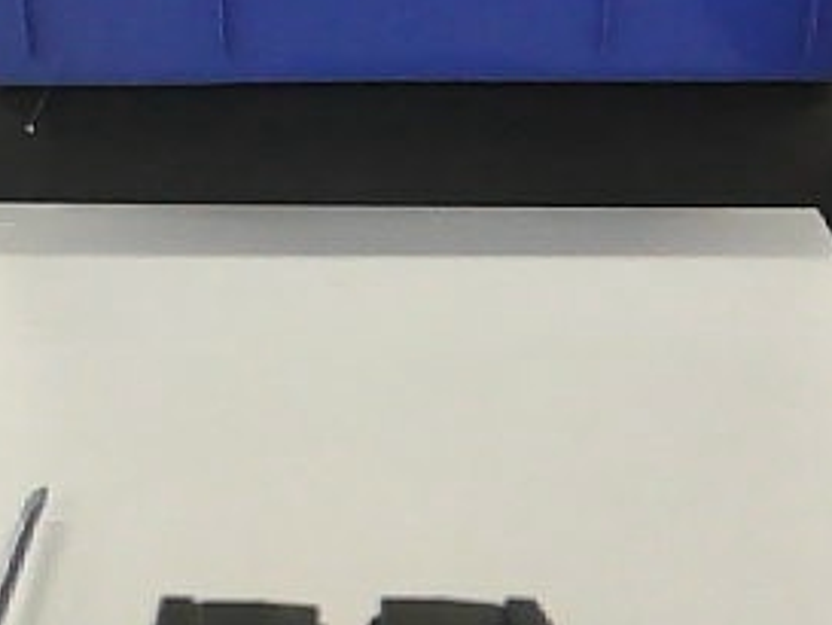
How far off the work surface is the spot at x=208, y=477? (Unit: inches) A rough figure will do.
Roughly 0 in

